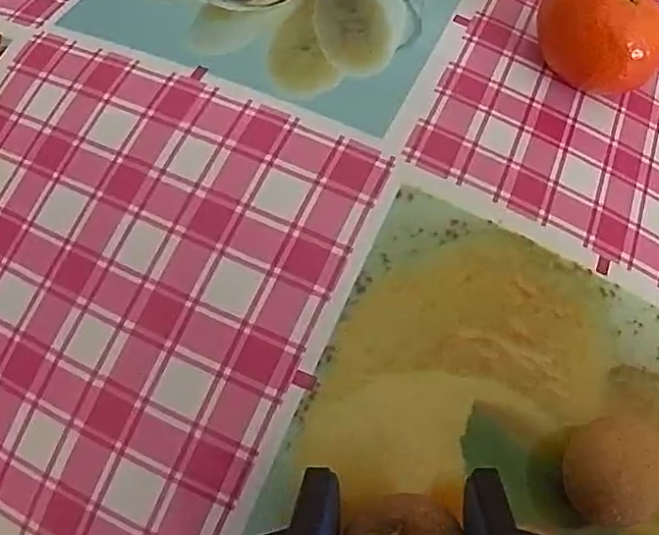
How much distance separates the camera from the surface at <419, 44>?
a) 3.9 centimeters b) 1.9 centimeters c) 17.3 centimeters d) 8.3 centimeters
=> c)
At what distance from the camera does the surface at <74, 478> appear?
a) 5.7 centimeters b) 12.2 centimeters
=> b)
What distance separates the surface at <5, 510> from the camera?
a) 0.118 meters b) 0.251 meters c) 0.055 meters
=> a)
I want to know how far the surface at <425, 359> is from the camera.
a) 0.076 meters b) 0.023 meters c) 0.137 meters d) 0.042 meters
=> c)
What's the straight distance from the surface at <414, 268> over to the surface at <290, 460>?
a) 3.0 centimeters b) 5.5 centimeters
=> b)
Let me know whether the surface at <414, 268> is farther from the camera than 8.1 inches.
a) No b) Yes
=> a)
